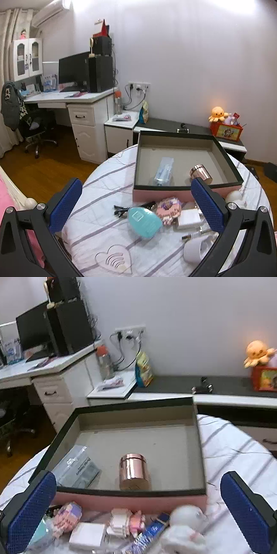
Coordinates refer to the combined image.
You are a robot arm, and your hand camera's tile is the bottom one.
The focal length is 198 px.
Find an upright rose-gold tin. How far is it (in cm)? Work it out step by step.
Location: (133, 470)
Edges: (119, 471), (147, 471)
Apparent size = 147 − 119 = 28 px
Physical size ≈ 4.2 cm
Distance from the camera = focal length × physical size / apparent size = 198 × 4.2 / 28 = 29.7 cm
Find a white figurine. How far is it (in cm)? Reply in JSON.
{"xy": [184, 530], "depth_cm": 19.3}
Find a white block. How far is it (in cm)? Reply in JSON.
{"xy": [88, 535], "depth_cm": 23.1}
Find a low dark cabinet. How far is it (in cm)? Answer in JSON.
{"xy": [237, 393], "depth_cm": 105.5}
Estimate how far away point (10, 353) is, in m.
1.874
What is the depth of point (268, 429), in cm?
95.8
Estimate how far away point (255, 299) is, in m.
0.895
